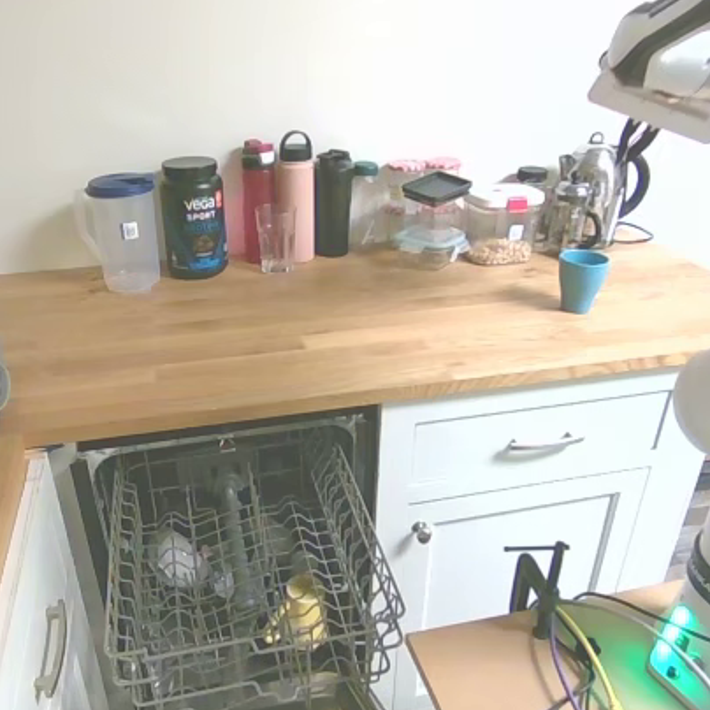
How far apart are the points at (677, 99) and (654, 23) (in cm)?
24.0
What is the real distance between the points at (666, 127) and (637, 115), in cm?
4.7
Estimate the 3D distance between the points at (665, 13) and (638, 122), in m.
0.31
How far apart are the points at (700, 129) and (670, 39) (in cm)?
30.2
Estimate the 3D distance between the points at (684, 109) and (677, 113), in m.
0.01
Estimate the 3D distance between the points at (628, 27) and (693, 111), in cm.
23.8
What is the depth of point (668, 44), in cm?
79.4
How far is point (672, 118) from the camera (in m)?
1.03
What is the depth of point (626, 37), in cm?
85.6
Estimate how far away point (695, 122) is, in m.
1.02
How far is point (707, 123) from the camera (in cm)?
101.3
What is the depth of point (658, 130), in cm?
106.6
